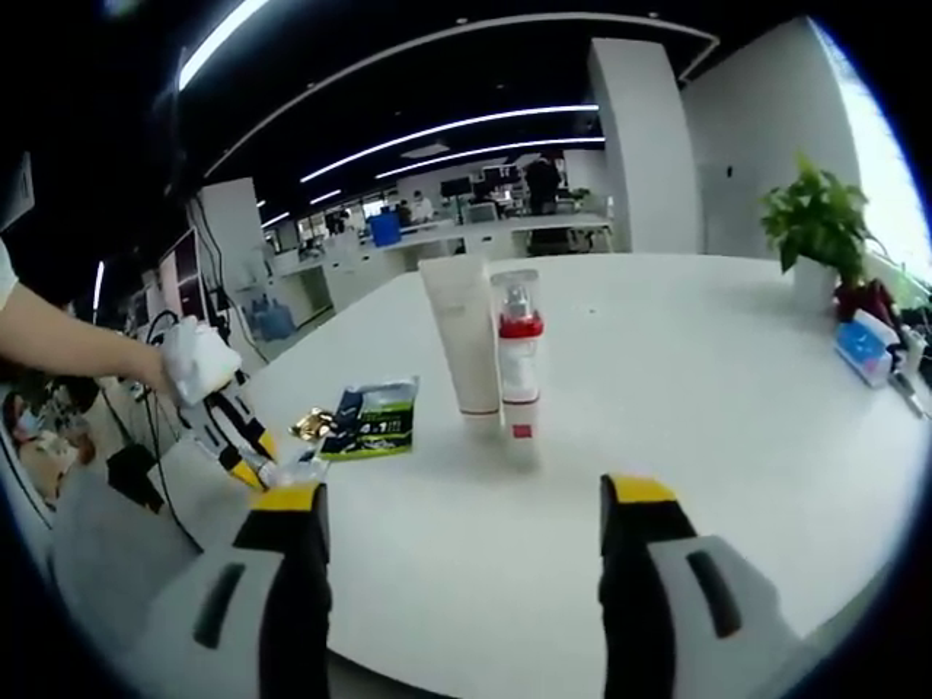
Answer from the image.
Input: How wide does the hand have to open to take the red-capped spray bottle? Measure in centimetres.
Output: 3.0 cm
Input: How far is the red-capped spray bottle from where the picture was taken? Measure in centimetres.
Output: 23.7 cm
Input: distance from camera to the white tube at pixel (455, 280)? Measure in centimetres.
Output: 25.0 cm
